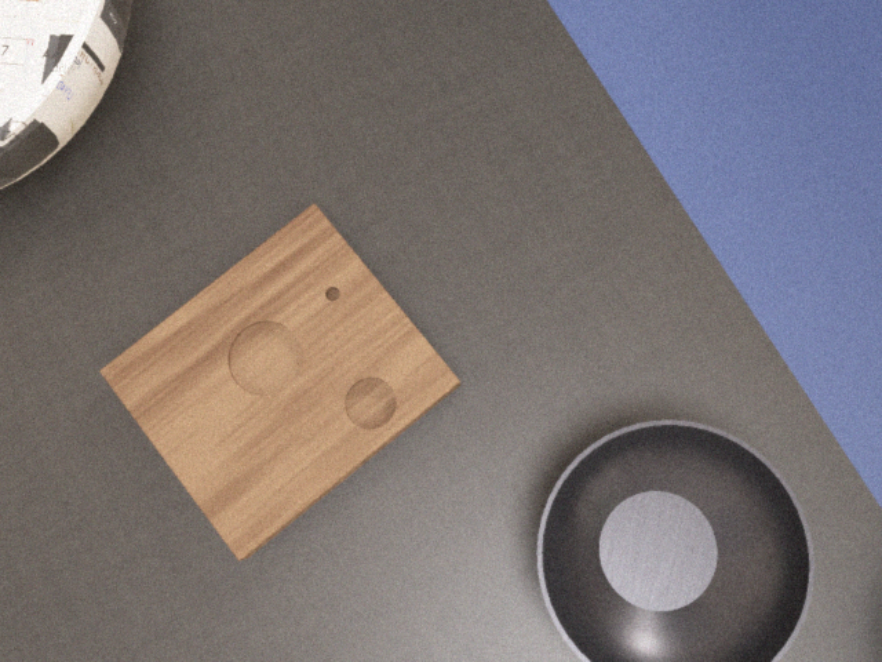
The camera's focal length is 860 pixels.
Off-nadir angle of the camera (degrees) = 10
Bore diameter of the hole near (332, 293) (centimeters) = 0.6
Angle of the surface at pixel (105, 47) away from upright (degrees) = 6
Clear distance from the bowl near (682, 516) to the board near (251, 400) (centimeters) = 5.4
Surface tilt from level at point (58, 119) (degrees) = 84
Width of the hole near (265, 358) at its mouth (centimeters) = 3.0
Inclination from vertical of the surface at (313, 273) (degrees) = 90
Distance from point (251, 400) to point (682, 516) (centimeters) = 17.7
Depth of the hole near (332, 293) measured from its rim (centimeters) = 0.6
